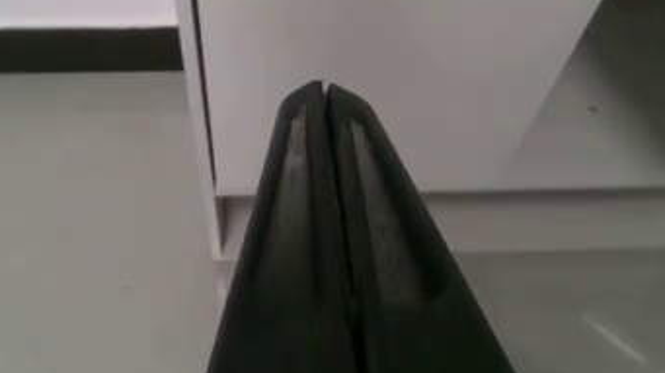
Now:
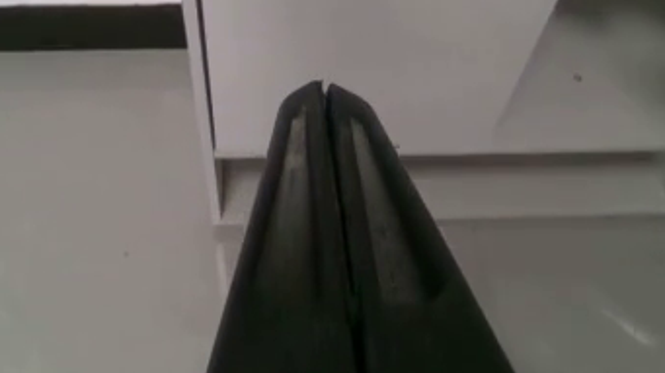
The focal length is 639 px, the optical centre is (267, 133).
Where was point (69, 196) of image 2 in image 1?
[63, 228]
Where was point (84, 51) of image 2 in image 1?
[81, 74]
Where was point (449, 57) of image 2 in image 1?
[461, 99]
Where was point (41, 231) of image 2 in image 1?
[35, 265]
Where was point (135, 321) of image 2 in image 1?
[131, 362]
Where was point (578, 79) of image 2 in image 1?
[594, 112]
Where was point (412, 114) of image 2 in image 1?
[421, 154]
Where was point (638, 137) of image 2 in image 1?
[657, 176]
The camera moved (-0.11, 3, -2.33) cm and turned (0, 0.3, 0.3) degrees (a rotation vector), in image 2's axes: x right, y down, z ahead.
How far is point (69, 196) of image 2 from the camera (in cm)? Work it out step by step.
Same point in image 1: (63, 228)
Lens distortion: small
Corrected for the turn = (63, 228) rotated by (0, -0.3, -0.3) degrees = (60, 229)
Disparity in y = 229 − 196 = 33 px
Pixels from centre = 229 − 133 = 96 px
Depth = (focal length × move down − pixels from centre × move ahead) / disparity = (639 × 3 − 96 × (-2.33)) / 33 = (1917 − (-223.68)) / 33 = 2140.68 / 33 = 64.9 cm
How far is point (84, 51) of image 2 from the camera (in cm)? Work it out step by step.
Same point in image 1: (81, 74)
Lens distortion: small
Corrected for the turn = (81, 74) rotated by (0, -0.3, -0.3) degrees = (77, 75)
Disparity in y = 75 − 51 = 24 px
Pixels from centre = 75 − 133 = -58 px
Depth = (focal length × move down − pixels from centre × move ahead) / disparity = (639 × 3 − (-58) × (-2.33)) / 24 = (1917 − 135.14) / 24 = 1781.86 / 24 = 74.2 cm
